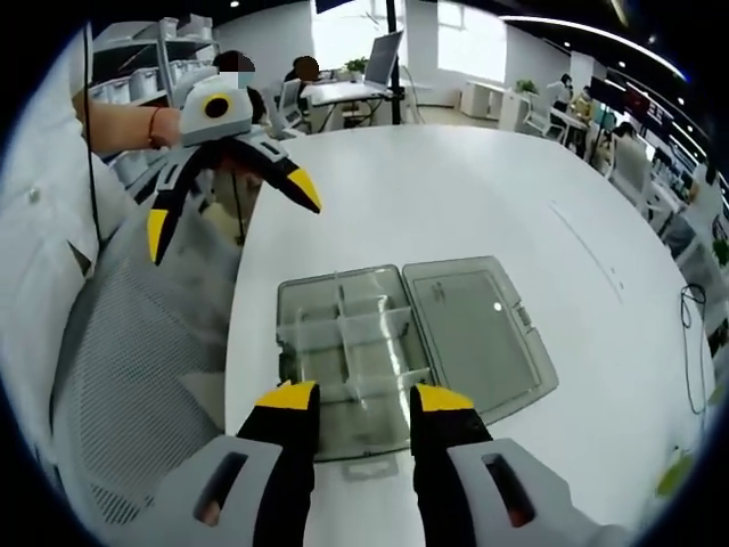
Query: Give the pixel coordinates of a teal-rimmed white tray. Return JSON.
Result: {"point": null}
